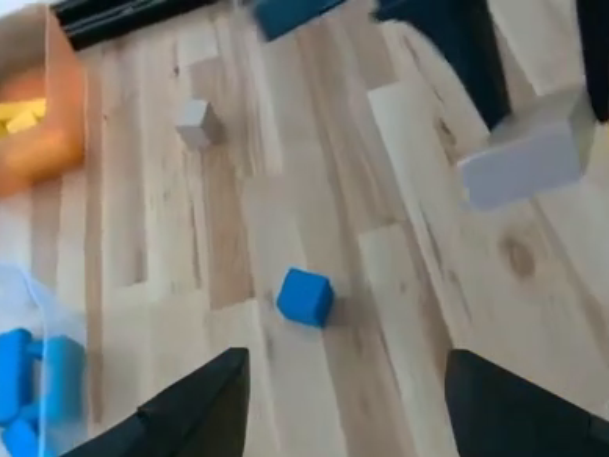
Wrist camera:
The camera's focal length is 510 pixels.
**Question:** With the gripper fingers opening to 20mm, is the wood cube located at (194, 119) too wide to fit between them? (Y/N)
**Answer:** Y

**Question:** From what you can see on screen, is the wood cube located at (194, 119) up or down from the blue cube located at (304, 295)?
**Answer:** up

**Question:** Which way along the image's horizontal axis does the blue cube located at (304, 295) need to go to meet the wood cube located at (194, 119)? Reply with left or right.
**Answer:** left

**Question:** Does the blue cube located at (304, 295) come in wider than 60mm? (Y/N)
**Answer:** N

